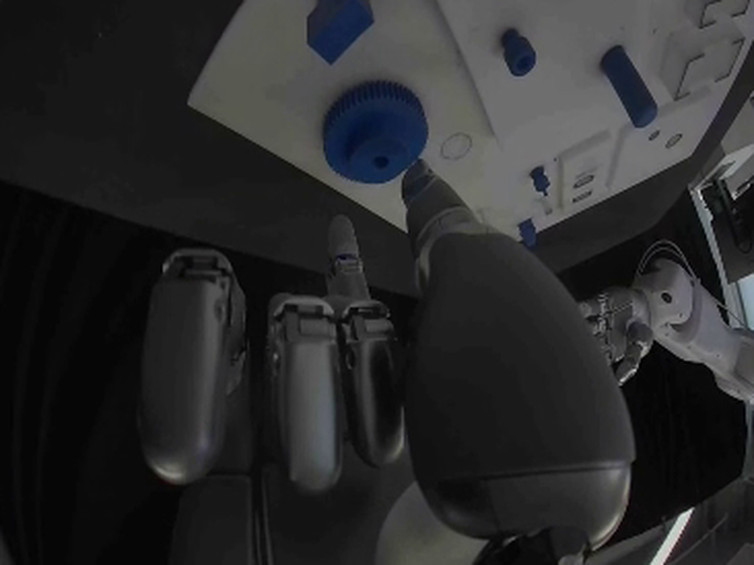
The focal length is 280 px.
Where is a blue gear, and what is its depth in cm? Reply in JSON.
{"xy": [373, 130], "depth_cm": 13.4}
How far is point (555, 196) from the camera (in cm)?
28.3
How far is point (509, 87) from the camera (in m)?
0.130
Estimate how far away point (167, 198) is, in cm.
15.6
